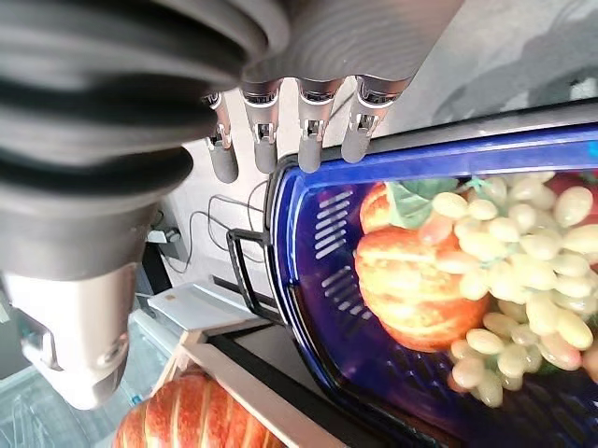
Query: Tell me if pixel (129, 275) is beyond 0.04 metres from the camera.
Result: Yes
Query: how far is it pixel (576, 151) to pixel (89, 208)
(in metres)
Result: 0.235 metres
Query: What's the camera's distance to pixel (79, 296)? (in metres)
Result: 0.057 metres
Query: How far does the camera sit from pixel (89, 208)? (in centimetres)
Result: 5.0 centimetres
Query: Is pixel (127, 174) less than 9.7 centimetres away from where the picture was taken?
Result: Yes
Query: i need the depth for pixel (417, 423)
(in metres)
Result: 0.337 metres
